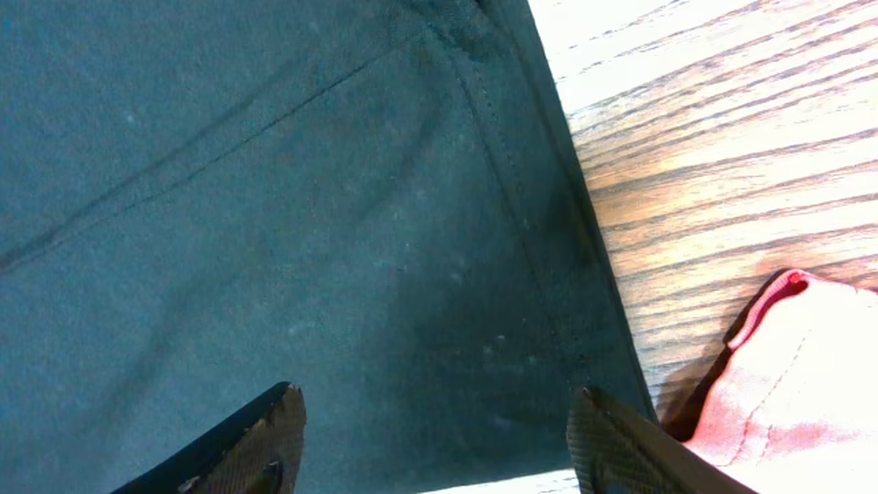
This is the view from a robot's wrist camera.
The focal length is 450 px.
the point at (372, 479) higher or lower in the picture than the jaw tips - Lower.
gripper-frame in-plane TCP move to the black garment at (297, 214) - Left: 4.8 centimeters and up: 1.7 centimeters.
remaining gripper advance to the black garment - 7.3 centimeters.
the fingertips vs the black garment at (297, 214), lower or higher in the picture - Lower.
